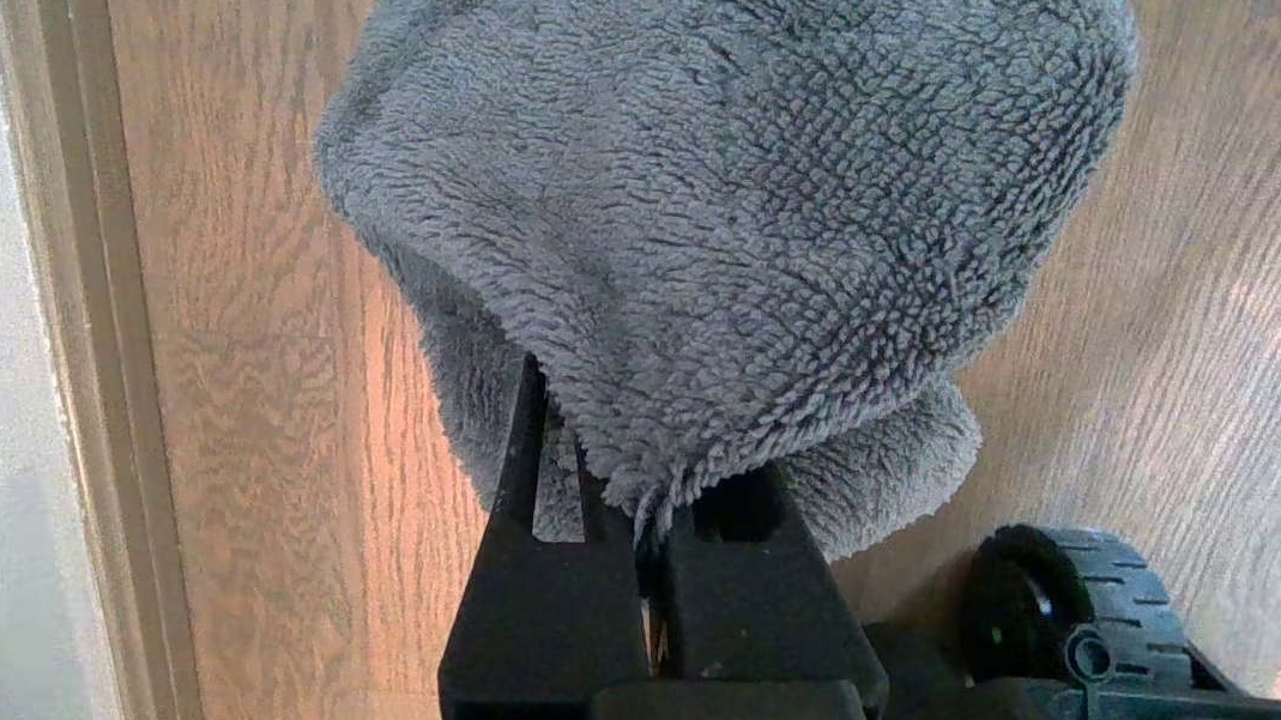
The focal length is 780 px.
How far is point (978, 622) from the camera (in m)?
0.522
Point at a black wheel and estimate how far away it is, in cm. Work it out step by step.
Position in the image: (1055, 579)
Opposite edges: (962, 602), (1172, 609)
Apparent size = sqrt((1172 - 962)^2 + (609 - 602)^2) = 210 px
True size: about 13.1 cm
Distance = focal length * true size / apparent size = 780 * 13.1 / 210 = 48.7 cm
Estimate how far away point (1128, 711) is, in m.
0.372
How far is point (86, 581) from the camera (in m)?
0.509
